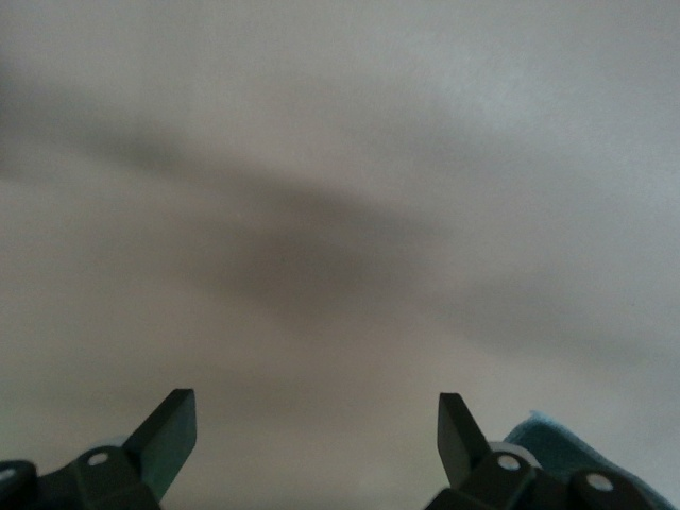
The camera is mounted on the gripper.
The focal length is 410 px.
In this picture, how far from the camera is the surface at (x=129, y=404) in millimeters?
441 mm
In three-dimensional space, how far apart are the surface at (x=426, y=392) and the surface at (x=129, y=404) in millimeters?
351 mm
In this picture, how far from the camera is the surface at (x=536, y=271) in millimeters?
466 mm
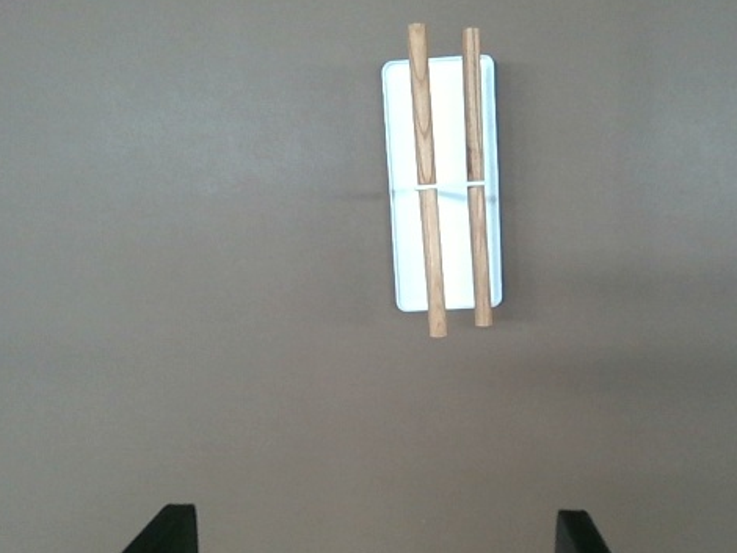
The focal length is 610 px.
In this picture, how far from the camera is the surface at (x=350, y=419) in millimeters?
639 mm
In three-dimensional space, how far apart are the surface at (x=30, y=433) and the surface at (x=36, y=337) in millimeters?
109 mm
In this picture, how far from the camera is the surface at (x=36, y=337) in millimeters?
663 mm
